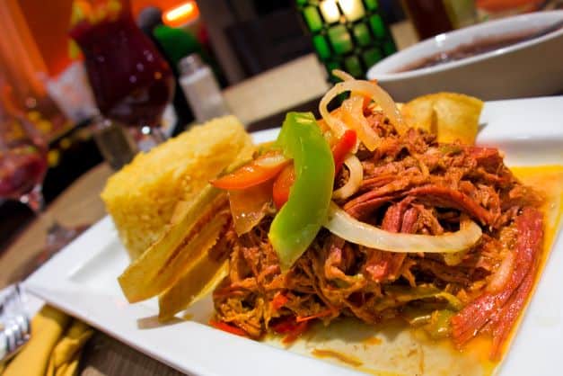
How long is the sliced onion ring at 400,240, measured along its longest visible side? Use millimeters. A rough figure will do. Number only.
58
For my lab report, what is the width of the salt shaker? Use millimeters. A rough figure will do. Number only.
33
What is the length of the shredded beef at its widest or tallest, whichever is longer? Use millimeters. A rough figure will do. Number only.
139
How far apart, point to point, are the sliced bell pepper at 303,188 and the sliced onion ring at 400,240? Use millimeters. A rough figure will do. Number only.
42
What's the span of the sliced bell pepper at 303,188 along its longest direction? Use millimeters. A rough figure will do. Number only.
62
How much distance separates the camera from the shredded beef? Use millimeters. A rough figure will do. Number only.
311
Next, the distance between the salt shaker at 201,89 and the red bell pepper strip at 253,173. Use millimeters. A rough figure will do. Number only.
439
